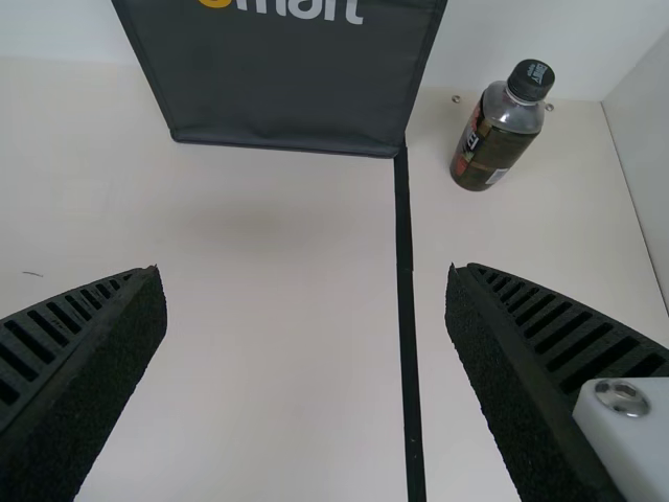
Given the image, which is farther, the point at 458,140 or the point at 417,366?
the point at 458,140

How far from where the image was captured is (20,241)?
0.457 meters

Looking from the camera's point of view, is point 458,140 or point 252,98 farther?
point 458,140

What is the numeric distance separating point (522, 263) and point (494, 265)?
3.3cm

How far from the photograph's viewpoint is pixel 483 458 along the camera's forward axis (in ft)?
1.292

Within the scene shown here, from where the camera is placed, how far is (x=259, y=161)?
525 mm

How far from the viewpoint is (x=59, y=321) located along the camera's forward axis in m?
0.084

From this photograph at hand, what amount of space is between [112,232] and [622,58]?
2.273 feet

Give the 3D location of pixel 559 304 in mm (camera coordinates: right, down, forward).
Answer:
(47, 11, 86)

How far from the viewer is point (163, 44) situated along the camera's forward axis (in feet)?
1.332

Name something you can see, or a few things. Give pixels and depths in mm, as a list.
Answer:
- dark-capped bottle (500, 131): 431 mm

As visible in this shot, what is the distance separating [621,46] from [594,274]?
0.308m

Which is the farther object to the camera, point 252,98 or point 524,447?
point 252,98

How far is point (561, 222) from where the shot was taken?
0.517 m

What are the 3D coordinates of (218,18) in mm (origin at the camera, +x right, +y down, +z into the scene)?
(-108, -216, 378)

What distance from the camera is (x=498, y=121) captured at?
427 mm

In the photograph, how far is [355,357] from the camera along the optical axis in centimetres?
42.8

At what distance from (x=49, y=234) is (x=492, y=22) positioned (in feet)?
1.947
